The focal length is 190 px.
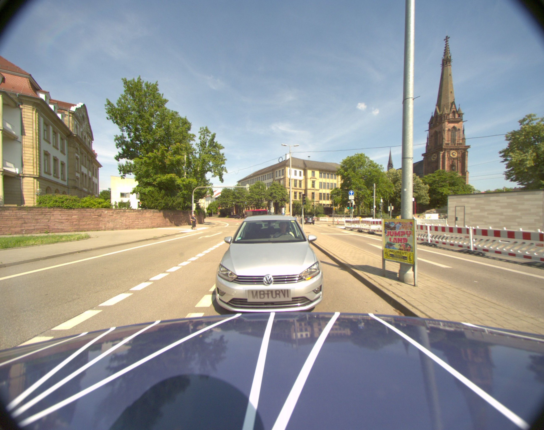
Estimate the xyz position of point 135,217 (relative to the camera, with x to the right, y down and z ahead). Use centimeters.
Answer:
(-1544, 0, 2150)

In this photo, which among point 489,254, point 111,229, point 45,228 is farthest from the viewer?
point 111,229

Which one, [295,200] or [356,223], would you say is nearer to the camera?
[356,223]

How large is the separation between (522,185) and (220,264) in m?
59.9

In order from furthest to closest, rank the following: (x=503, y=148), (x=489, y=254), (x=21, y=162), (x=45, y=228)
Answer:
(x=503, y=148) > (x=21, y=162) > (x=45, y=228) > (x=489, y=254)

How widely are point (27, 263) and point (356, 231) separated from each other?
21.4m

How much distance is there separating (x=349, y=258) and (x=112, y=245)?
12.7 meters

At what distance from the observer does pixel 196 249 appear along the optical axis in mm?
9902

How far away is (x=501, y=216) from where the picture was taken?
10951 millimetres

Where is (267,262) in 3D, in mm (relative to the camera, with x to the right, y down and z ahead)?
(-89, 734, 3107)

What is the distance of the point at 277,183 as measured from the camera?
7327 cm

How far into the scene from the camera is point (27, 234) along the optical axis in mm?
15128

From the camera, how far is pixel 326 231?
61.8 feet

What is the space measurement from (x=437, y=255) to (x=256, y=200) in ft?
217

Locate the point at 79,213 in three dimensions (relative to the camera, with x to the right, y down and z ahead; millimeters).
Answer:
(-17653, -357, 17370)

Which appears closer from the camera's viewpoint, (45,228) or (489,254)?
(489,254)

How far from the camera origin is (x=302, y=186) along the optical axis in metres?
73.4

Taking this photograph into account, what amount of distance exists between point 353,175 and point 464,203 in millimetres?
46829

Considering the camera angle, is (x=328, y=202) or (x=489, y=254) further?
(x=328, y=202)

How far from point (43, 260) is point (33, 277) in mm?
2719

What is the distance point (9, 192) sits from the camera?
72.0 feet

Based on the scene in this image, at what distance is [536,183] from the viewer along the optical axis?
33.2 meters

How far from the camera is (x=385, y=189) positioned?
178ft
